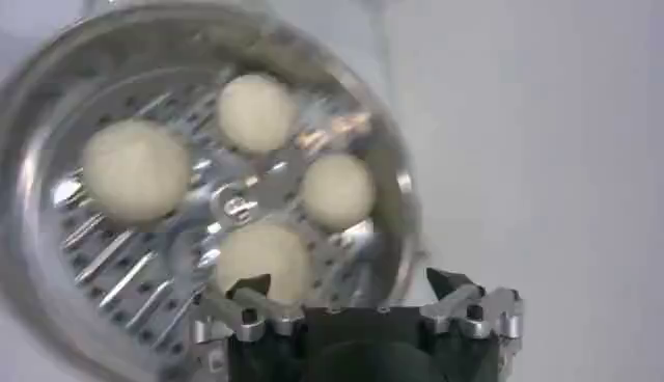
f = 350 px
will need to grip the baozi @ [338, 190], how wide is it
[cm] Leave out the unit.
7.2
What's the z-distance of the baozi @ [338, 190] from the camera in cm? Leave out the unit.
32.7
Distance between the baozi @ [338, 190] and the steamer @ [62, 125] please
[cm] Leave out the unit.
22.5
